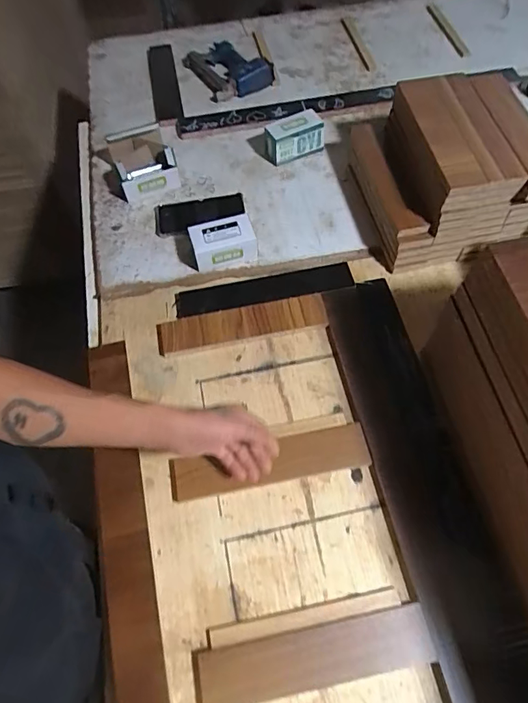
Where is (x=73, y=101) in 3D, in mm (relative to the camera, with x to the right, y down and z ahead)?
(-670, -883, 1606)

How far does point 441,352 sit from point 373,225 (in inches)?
11.60

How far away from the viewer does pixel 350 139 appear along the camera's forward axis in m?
0.857

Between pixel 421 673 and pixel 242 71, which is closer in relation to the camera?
pixel 421 673

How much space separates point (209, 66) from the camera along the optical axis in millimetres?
1049

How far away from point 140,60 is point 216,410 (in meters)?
0.950

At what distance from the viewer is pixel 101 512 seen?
0.606 meters

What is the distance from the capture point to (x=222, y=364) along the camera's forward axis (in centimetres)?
72.6

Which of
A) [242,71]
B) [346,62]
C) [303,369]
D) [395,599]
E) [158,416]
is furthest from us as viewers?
[346,62]

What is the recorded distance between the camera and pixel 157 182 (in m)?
0.875

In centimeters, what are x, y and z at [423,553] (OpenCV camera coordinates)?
(22.3, 28.2, 63.6)

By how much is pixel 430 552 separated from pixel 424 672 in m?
0.148

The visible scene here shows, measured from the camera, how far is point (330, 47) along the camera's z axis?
1.159 metres

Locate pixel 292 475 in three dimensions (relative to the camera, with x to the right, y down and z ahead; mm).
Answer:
(39, 173, 635)

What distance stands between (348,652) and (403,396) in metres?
0.408

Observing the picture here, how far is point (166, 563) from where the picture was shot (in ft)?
1.921

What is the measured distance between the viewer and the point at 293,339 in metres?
0.739

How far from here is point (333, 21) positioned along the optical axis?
3.672ft

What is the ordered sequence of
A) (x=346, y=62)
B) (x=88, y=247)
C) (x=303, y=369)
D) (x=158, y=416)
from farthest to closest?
1. (x=346, y=62)
2. (x=88, y=247)
3. (x=303, y=369)
4. (x=158, y=416)

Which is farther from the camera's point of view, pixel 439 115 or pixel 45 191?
pixel 45 191

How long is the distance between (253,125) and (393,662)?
951 mm

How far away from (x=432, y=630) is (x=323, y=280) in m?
0.528

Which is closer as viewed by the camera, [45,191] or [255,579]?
[255,579]
